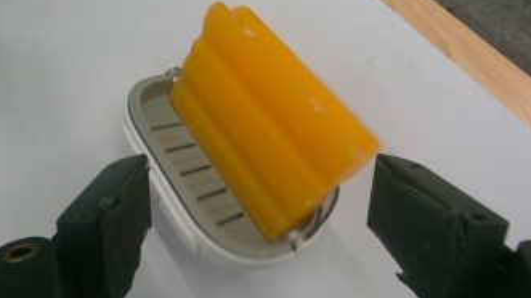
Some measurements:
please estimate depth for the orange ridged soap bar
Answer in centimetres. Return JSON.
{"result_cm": 16.5}

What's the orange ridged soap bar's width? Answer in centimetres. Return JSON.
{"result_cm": 6.9}

